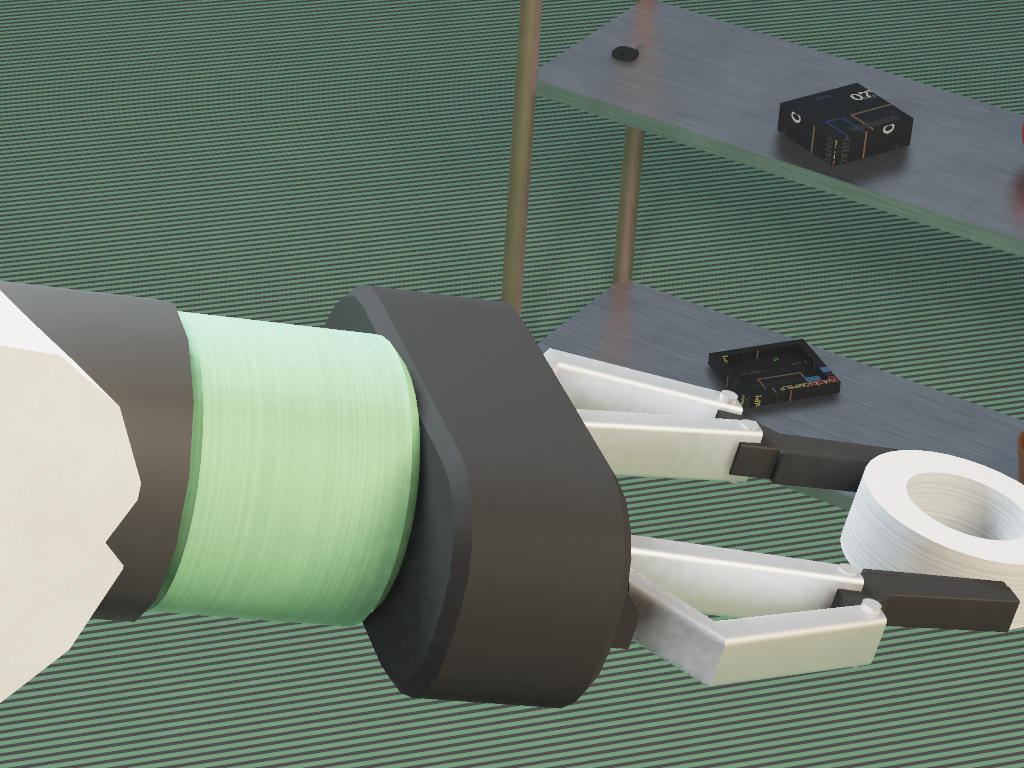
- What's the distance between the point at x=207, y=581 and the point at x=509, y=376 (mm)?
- 88 mm
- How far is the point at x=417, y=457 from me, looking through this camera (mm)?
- 700 mm
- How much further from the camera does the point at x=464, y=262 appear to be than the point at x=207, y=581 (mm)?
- 2372 mm
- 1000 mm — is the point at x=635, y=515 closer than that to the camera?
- No
